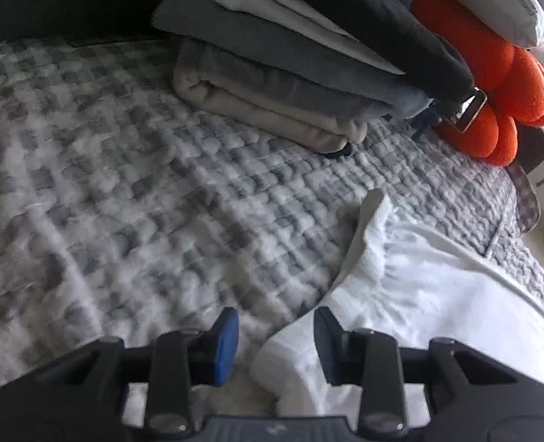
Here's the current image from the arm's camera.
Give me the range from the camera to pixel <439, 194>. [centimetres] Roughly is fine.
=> The camera is 44 centimetres from pixel <439, 194>.
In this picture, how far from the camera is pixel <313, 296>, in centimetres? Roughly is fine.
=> Around 24 centimetres.
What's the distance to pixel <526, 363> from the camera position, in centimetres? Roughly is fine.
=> Roughly 28 centimetres from the viewpoint.
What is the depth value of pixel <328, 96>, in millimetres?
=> Depth: 303 millimetres.
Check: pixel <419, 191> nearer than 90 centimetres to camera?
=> yep
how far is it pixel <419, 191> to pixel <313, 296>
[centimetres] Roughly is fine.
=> Somewhere around 24 centimetres.
